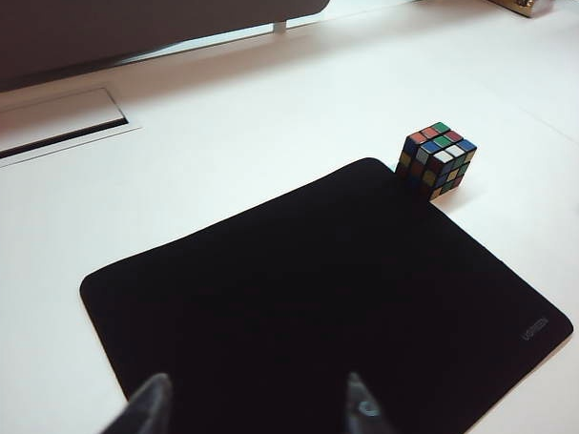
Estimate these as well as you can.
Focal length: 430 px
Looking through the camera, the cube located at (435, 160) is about 47.0 centimetres away.
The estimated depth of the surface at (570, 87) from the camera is 71.7 centimetres.
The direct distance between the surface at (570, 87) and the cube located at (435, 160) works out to 42.5 centimetres.
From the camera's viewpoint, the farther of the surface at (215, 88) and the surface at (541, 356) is the surface at (215, 88).
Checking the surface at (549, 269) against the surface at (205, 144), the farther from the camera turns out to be the surface at (205, 144).
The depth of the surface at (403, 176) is 51.9 centimetres.
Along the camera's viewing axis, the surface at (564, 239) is 47.9 centimetres out.
